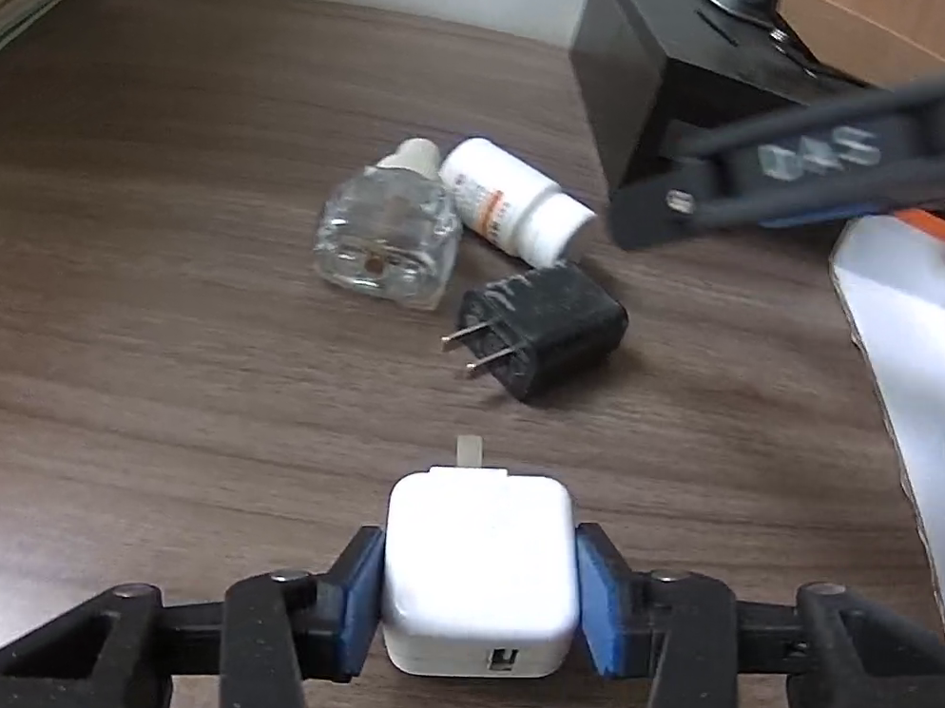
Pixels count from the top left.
Do you know how wide the black plug adapter at [545, 332] is, in cm? Just the number.
5.1
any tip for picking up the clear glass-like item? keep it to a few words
Grip gently, avoid squeezing hard.
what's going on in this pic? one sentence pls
A gripper with blue pads holds a white USB charger over a wood-grain surface, with a black plug adapter, a small white bottle and a clear container lying beyond it.
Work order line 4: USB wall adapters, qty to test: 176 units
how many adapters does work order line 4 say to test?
Line 4 says to test 176 units.
depth from camera for the white pill bottle at [514, 202]
[cm] Just the number.
25.0
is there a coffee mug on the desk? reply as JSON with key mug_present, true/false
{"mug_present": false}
In this image, which is closer: the black plug adapter at [545, 332] or the white charger at [479, 572]?
white charger
